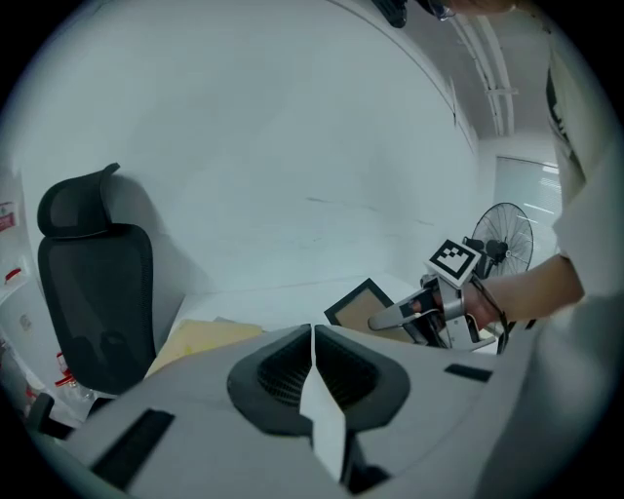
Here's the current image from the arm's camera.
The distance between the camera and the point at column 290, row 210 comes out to 17.3in.
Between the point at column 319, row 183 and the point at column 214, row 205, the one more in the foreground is the point at column 214, row 205.
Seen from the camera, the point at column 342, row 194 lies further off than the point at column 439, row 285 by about 13.1in.
